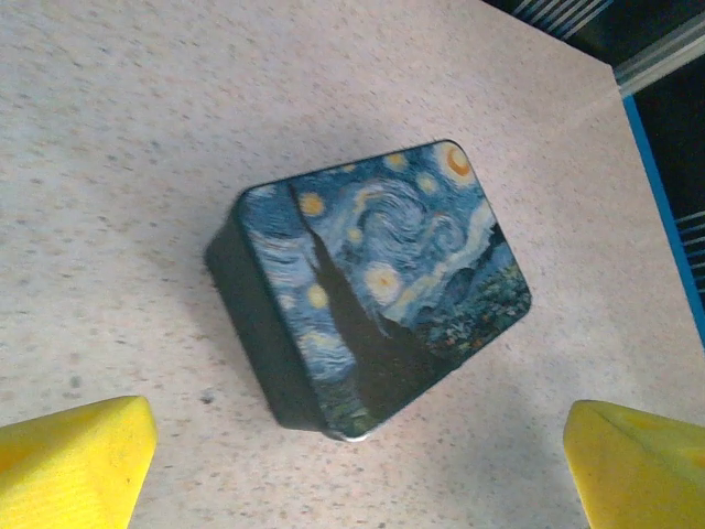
The distance from the camera to point 540,428 comes out to 36 cm.
The tin at 373,285 lies at a distance from point 228,345 of about 9 cm.
The camera sees the tin at 373,285 at a depth of 22 cm.
The real-world distance between point 293,398 and point 463,192 is approximately 17 cm.
Point 71,309 appears at a camera distance of 21 cm.
Point 687,147 appears at a camera distance of 65 cm.
